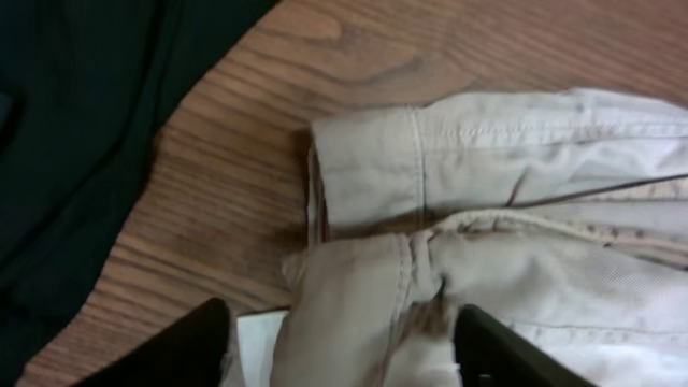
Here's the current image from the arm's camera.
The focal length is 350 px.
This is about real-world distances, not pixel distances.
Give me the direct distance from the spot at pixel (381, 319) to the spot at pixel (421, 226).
approximately 2.2 inches

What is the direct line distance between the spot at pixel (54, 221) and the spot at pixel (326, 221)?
approximately 4.1 inches

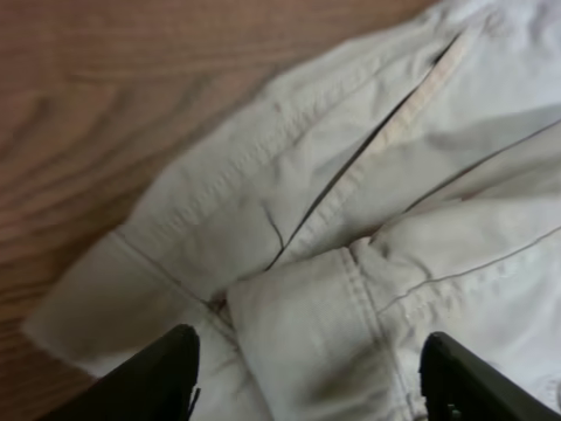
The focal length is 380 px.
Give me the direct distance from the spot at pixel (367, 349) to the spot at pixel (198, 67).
approximately 5.2 inches

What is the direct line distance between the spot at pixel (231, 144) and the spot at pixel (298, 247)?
approximately 2.1 inches

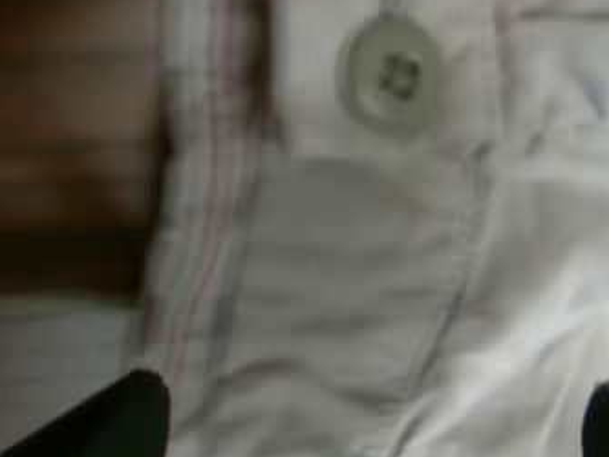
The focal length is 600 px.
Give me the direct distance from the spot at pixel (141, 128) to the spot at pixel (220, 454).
approximately 3.1 inches

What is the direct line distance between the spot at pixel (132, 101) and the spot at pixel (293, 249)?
approximately 1.8 inches

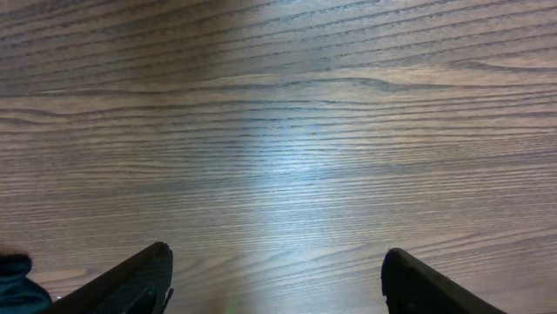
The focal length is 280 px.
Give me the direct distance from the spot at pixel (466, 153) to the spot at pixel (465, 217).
approximately 3.0 inches

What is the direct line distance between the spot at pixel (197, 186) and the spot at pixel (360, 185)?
approximately 4.8 inches

